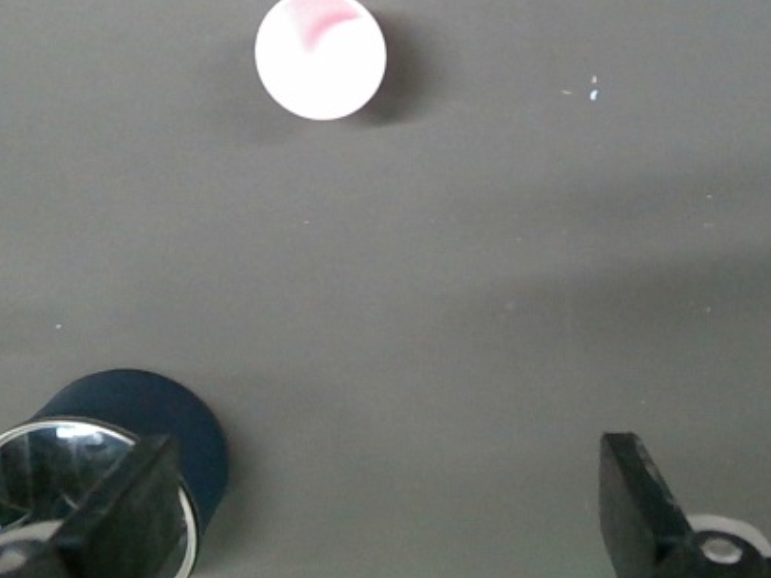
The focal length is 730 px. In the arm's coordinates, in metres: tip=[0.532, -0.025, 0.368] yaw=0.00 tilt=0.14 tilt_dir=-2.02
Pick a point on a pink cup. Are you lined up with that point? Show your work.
Pink cup: pixel (319, 57)
Going straight down, the gripper lands at: (454, 183)
Gap right in the picture ≈ -0.093 m
Gap up in the picture ≈ 0.091 m
Picture right, in the arm's axes = (cos(yaw), sin(yaw)) = (cos(0.00), sin(0.00)) = (1.000, 0.000)
Picture up, in the arm's axes = (-sin(yaw), cos(yaw)) = (0.000, 1.000)
Move = gap right × picture right + gap up × picture up = -0.093 × (1.000, 0.000) + 0.091 × (0.000, 1.000) = (-0.093, 0.091) m
New position = tip + move = (0.532, -0.025) + (-0.093, 0.091) = (0.439, 0.066) m
Length of the move = √((-0.093)² + 0.091²) = 0.130 m
Lined up (within 0.02 m)? 0.130 ≥ 0.02, so no
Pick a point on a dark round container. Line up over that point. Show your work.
Dark round container: pixel (188, 428)
Going straight down, the gripper lands at: (454, 183)
Gap right in the picture ≈ -0.203 m
Gap up in the picture ≈ -0.182 m
Picture right, in the arm's axes = (cos(yaw), sin(yaw)) = (cos(0.00), sin(0.00)) = (1.000, 0.000)
Picture up, in the arm's axes = (-sin(yaw), cos(yaw)) = (0.000, 1.000)
Move = gap right × picture right + gap up × picture up = -0.203 × (1.000, 0.000) + (-0.182) × (0.000, 1.000) = (-0.203, -0.182) m
New position = tip + move = (0.532, -0.025) + (-0.203, -0.182) = (0.329, -0.207) m
Length of the move = √((-0.203)² + (-0.182)²) = 0.273 m
Lined up already (within 0.02 m)? 0.273 ≥ 0.02, so no
